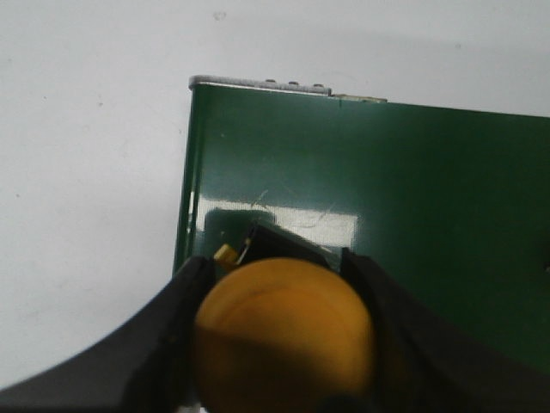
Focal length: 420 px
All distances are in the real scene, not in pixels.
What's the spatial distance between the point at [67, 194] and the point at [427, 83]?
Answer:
26.8 centimetres
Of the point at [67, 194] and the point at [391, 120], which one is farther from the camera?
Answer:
the point at [67, 194]
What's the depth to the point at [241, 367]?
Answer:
8.8 centimetres
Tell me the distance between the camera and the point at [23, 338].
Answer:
28.4 centimetres
